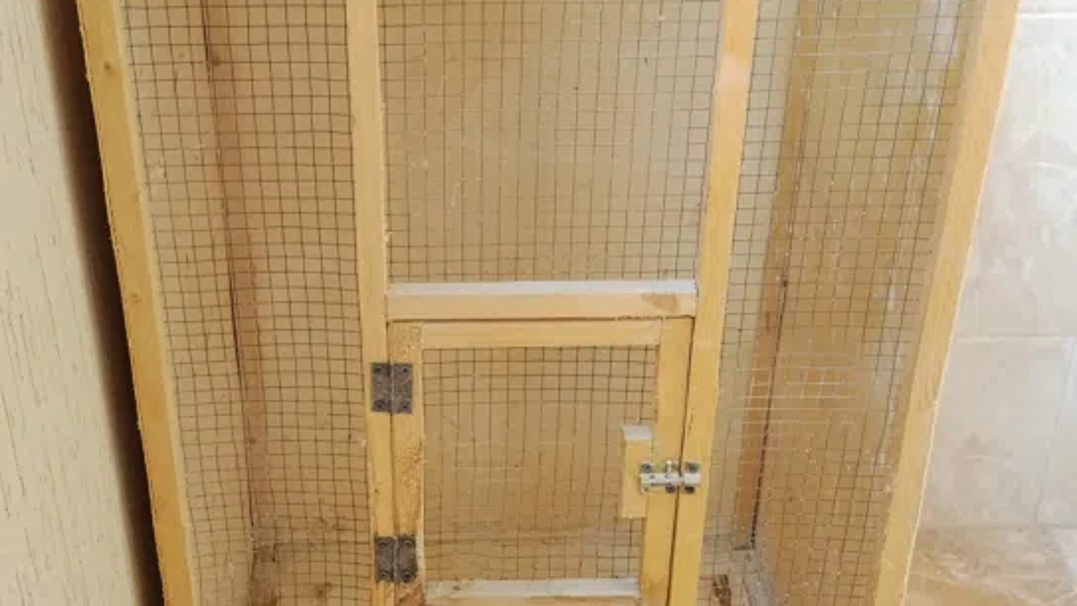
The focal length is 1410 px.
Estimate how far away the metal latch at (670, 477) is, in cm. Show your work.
Edge pixels: (637, 476), (702, 477)
Physical size ~ 4.9 cm
Apparent size = sqrt((702 - 637)**2 + (477 - 476)**2) = 65 px
Distance from the camera = focal length * physical size / apparent size = 1410 * 4.9 / 65 = 106.3 cm
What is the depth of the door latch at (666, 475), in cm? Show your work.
Edge pixels: (637, 477), (702, 477)
Physical size ~ 4.9 cm
Apparent size = 702 - 637 = 65 px
Distance from the camera = focal length * physical size / apparent size = 1410 * 4.9 / 65 = 106.3 cm
